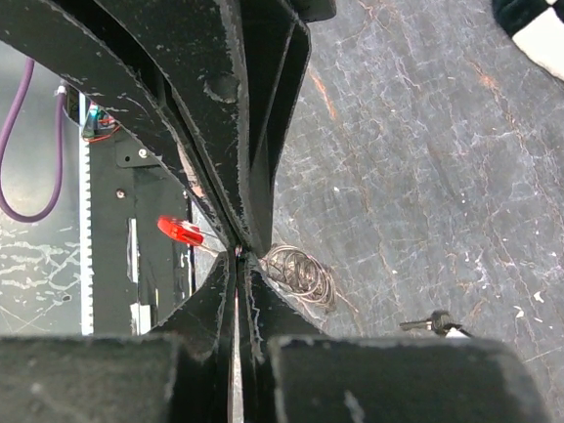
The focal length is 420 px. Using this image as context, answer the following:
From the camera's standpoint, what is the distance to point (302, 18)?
13.1 cm

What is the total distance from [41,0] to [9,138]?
0.507m

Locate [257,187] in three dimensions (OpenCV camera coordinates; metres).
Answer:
(-0.008, -0.008, 0.138)

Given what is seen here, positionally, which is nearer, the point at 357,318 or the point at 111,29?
the point at 111,29

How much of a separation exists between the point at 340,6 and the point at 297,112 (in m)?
0.135

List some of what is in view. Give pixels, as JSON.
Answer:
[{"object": "keyring", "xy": [301, 275]}]

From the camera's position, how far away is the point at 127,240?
1.508 feet

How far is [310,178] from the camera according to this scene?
0.468 metres

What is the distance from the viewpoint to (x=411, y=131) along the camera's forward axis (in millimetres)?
471

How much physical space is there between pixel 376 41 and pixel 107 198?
35.3cm

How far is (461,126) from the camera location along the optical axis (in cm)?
47.1

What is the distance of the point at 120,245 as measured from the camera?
45.9 cm

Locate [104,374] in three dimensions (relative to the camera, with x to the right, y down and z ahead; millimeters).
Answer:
(-14, 12, 31)

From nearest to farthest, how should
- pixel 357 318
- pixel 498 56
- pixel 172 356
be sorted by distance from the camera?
pixel 172 356 → pixel 357 318 → pixel 498 56

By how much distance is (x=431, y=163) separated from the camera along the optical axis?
0.467 m

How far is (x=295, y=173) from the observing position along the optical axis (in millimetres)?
469

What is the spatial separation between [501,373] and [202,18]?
0.068m

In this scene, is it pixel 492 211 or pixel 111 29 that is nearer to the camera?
pixel 111 29
